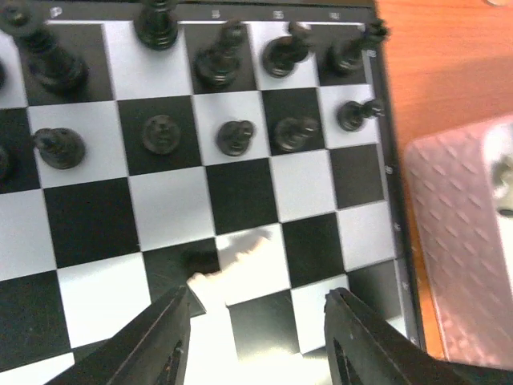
1. How far would the fingers have to move in a straight line to touch the board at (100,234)?
The fingertips are 0.072 m from the board.
